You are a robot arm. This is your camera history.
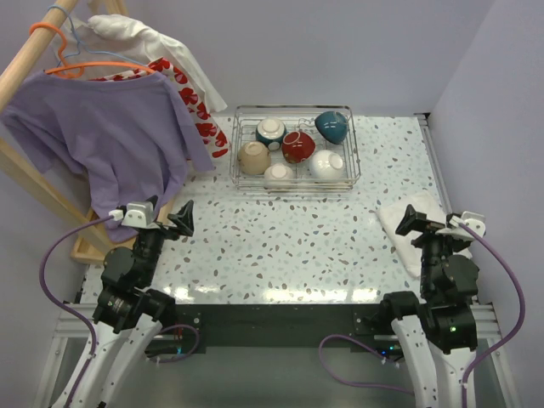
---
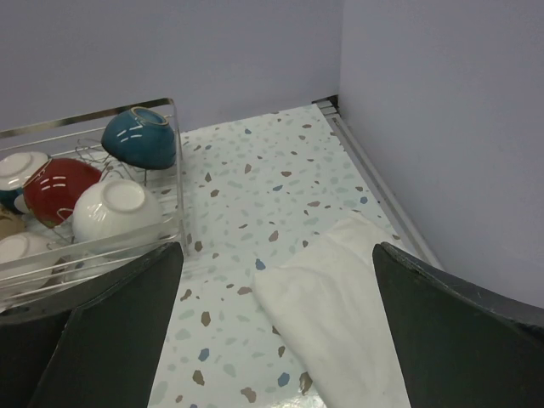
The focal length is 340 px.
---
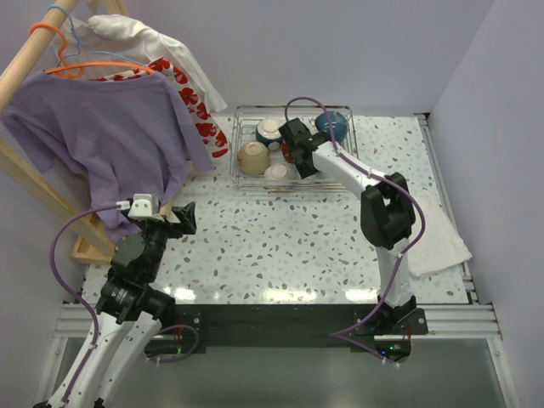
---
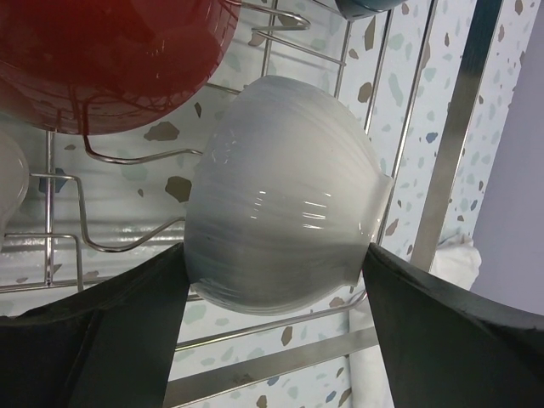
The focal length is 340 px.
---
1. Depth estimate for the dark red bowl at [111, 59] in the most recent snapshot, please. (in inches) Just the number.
3.7
